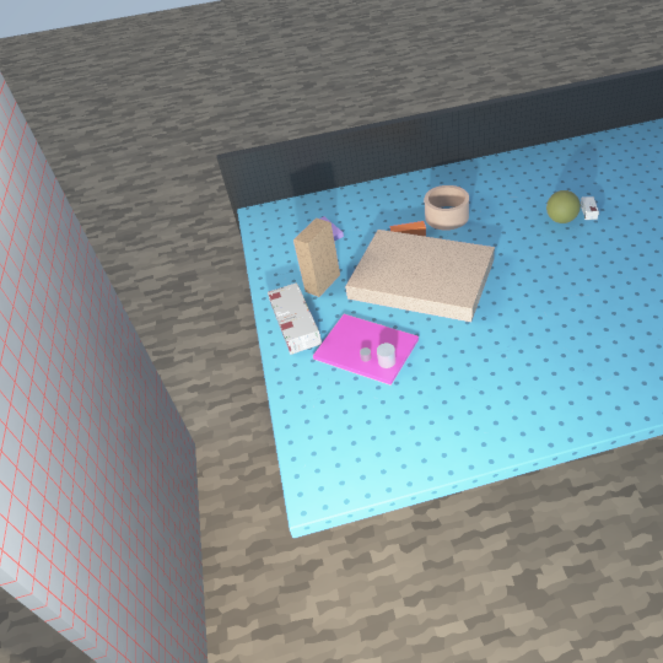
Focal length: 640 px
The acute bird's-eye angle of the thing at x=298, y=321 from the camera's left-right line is 72 deg.
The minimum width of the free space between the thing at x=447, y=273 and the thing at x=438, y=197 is 0.069 m.
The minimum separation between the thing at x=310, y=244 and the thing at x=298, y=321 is 0.013 m.
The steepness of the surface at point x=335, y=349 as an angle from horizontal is 0 deg.
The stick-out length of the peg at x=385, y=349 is 0.029 m.
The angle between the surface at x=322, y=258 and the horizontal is 90 deg.
